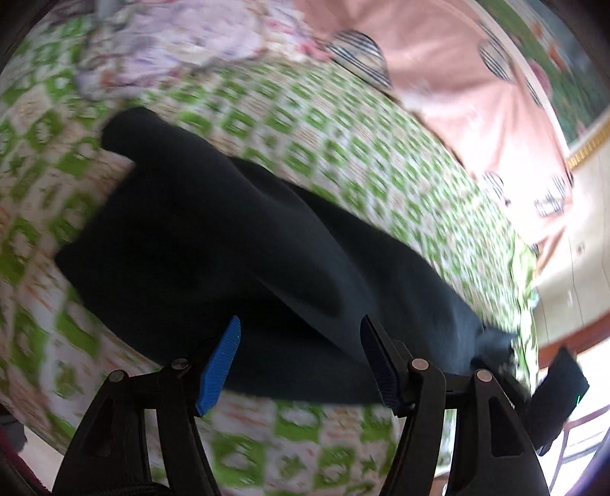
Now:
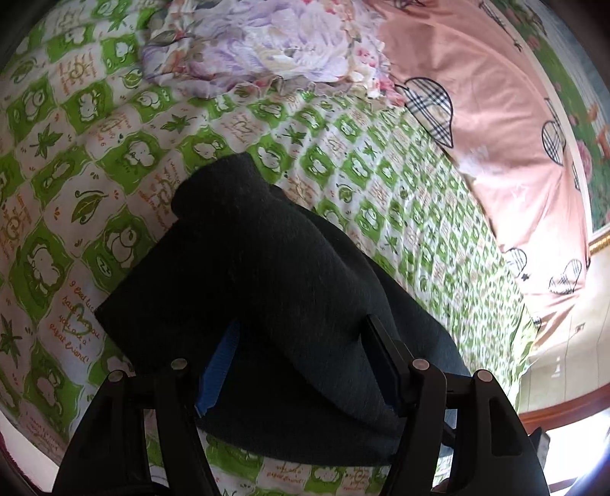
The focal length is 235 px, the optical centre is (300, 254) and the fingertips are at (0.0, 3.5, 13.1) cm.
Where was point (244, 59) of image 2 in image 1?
[162, 60]
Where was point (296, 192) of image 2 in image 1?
[217, 147]
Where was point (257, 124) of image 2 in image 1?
[177, 105]
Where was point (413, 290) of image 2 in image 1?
[366, 216]
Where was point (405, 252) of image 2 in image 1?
[348, 183]
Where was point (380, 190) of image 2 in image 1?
[308, 133]
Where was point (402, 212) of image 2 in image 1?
[338, 148]
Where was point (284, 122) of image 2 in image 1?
[203, 98]
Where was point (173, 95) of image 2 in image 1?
[107, 105]
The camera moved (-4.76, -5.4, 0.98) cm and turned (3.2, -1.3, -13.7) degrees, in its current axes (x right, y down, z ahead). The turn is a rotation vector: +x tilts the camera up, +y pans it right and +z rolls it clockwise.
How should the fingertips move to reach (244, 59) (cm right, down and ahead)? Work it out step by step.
Same point in image 1: (162, 60)
Lens distortion: too large to triangulate
Depth by eye ≈ 17.6 cm
Right of the camera ≈ -5.7 cm
Down from the camera ≈ -20.1 cm
Offset = (right, down, depth) - fingertips = (-5.7, -20.1, 17.6) - (0.0, 3.5, 13.1) = (-5.7, -23.6, 4.5) cm
If I closed now, would that point be between the fingertips? no
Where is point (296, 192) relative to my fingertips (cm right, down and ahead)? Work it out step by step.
Same point in image 1: (217, 147)
Lens distortion: too large to triangulate
Depth by eye ≈ 20.1 cm
Right of the camera ≈ -0.4 cm
Down from the camera ≈ -5.5 cm
Offset = (right, down, depth) - fingertips = (-0.4, -5.5, 20.1) - (0.0, 3.5, 13.1) = (-0.4, -9.0, 7.0) cm
If I closed now, would that point be between the fingertips? no
